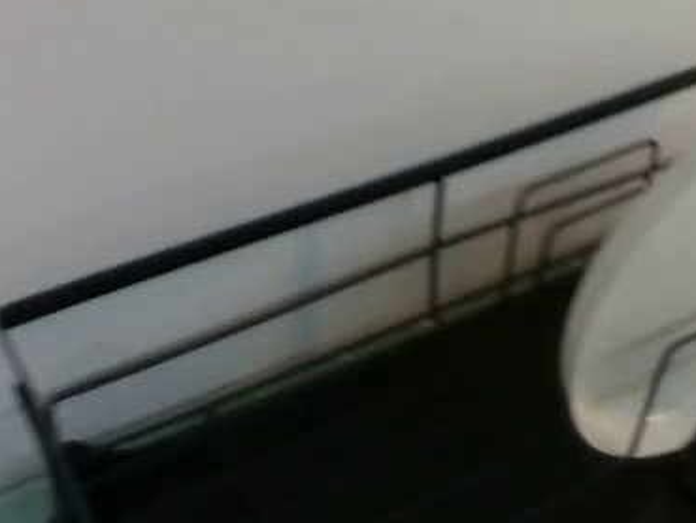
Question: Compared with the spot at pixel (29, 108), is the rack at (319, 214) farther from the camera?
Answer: yes

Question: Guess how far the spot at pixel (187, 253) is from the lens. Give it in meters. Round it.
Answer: 0.47

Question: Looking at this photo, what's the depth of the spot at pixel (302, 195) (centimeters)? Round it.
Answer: 48

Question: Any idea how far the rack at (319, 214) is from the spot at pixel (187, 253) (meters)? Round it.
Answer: 0.06

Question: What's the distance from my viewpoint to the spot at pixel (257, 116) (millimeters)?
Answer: 446

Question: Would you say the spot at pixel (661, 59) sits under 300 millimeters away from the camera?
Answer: no

